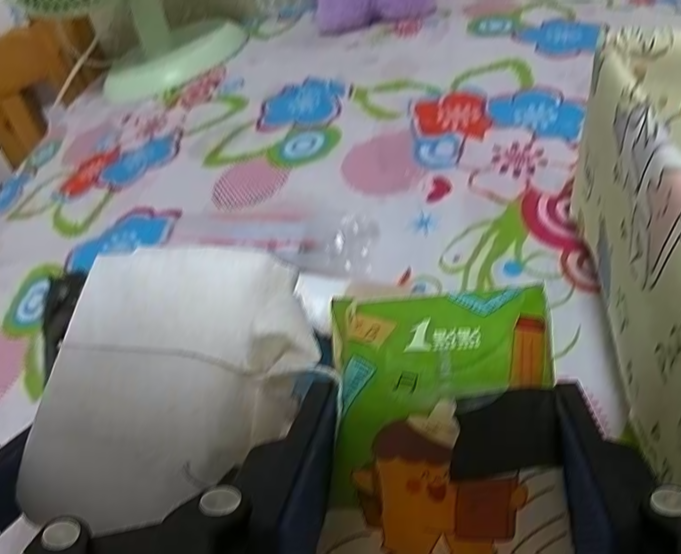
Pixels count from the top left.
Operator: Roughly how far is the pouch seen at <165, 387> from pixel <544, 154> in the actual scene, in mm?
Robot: 239 millimetres
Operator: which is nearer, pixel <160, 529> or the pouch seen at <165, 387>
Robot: Pixel <160, 529>
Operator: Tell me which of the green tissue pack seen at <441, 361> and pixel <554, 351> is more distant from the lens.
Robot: Pixel <554, 351>
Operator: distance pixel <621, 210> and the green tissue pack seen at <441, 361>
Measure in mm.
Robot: 78 millimetres
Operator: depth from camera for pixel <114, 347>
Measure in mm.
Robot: 137 millimetres
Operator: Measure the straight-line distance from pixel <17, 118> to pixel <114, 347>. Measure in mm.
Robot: 743 millimetres
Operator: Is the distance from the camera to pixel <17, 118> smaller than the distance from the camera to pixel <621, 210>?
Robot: No
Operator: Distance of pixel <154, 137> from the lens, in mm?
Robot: 431 millimetres
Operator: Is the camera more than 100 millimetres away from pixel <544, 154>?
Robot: Yes
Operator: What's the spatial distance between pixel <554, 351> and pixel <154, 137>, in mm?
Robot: 364 millimetres
